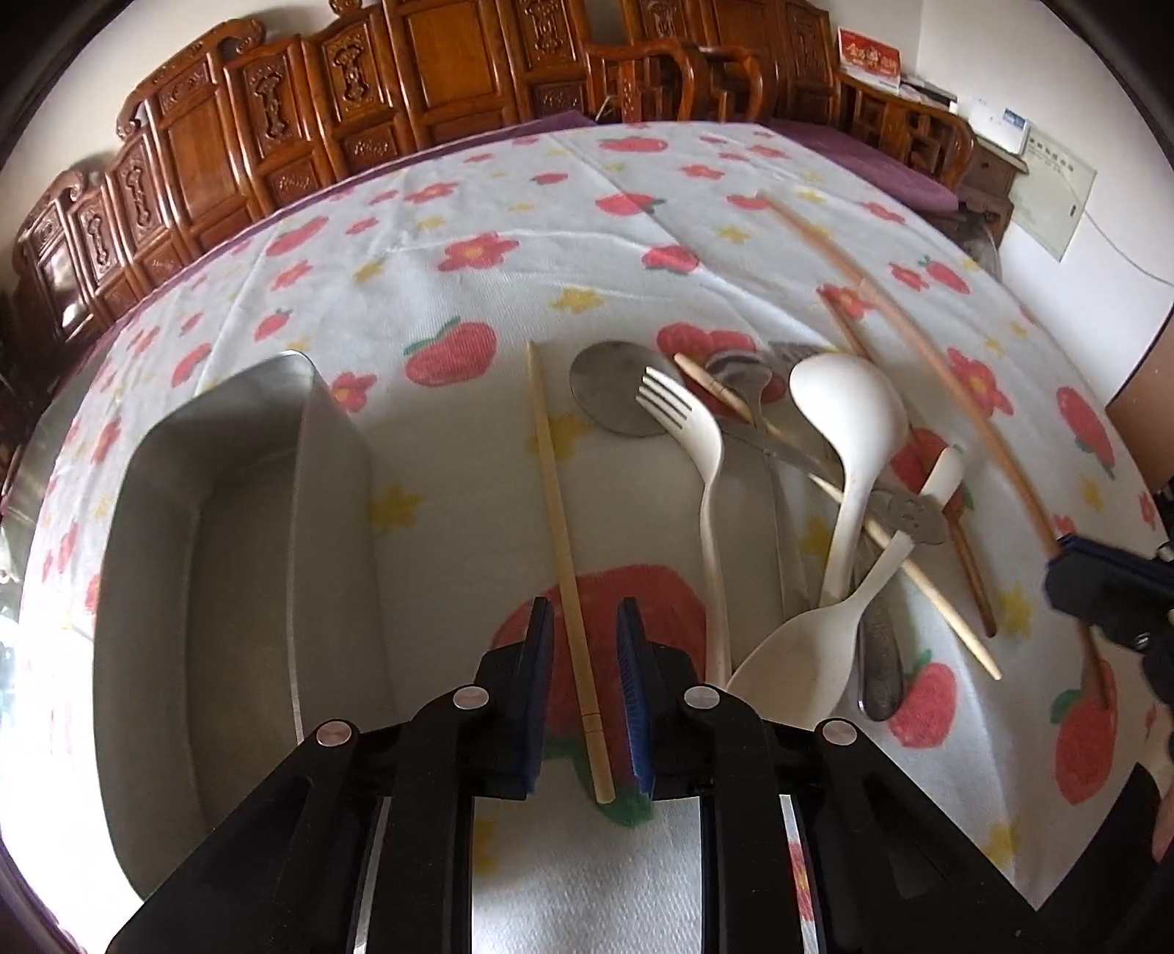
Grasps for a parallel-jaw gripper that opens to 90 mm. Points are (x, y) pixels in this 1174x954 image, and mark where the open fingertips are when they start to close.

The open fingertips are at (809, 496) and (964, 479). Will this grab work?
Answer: Yes

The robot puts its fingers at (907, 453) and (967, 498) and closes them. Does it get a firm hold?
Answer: Yes

